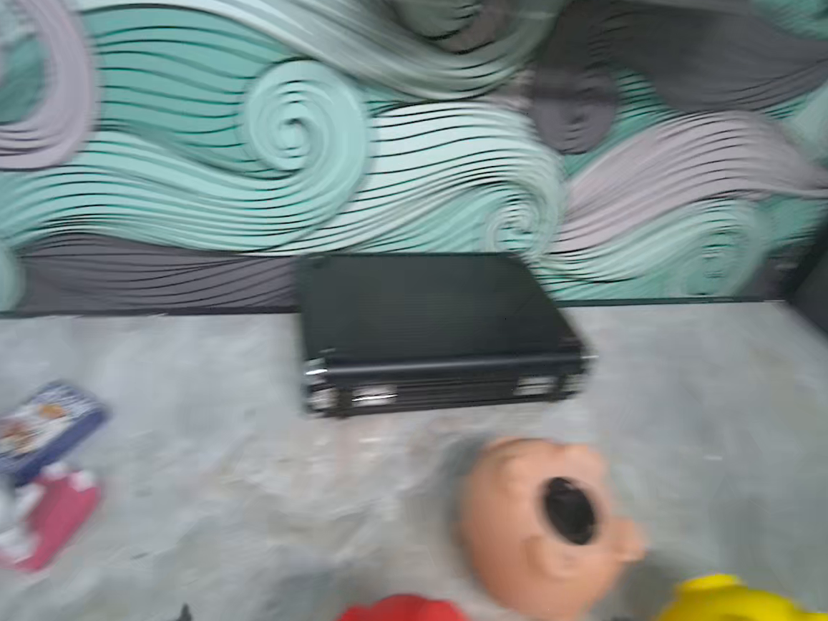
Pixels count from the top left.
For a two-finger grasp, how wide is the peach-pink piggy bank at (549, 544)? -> approx. 10.2 cm
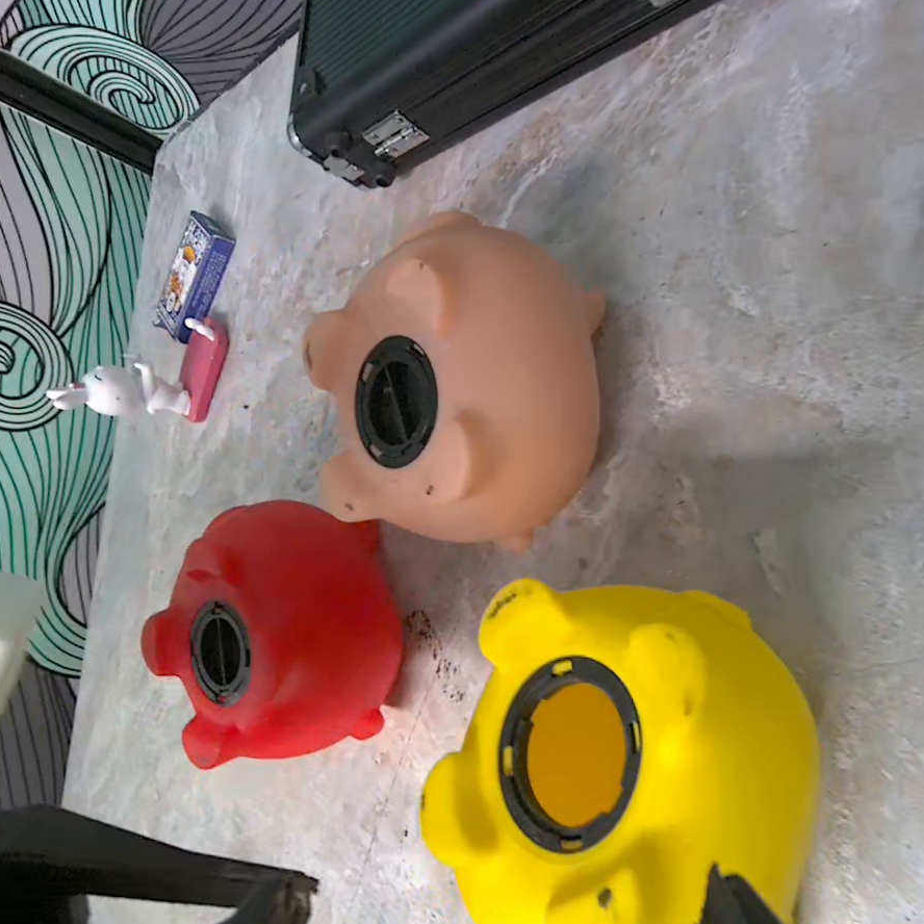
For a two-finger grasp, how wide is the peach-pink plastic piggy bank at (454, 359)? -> approx. 11.2 cm
